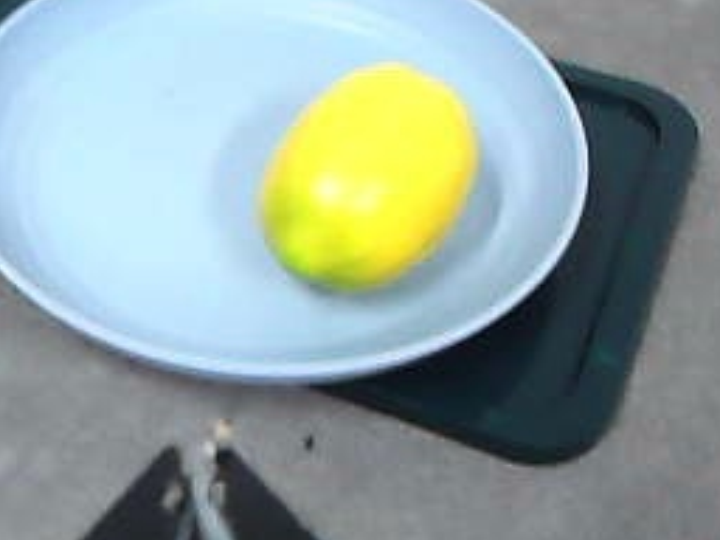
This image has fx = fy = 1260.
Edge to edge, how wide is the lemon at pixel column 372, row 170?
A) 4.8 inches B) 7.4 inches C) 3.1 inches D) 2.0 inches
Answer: D) 2.0 inches
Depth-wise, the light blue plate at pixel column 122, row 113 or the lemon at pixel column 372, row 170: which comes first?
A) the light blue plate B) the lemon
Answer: B) the lemon
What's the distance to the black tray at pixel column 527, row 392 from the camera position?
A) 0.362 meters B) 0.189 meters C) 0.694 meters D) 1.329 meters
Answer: A) 0.362 meters
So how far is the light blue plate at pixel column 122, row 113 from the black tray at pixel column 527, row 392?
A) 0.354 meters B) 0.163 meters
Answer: B) 0.163 meters
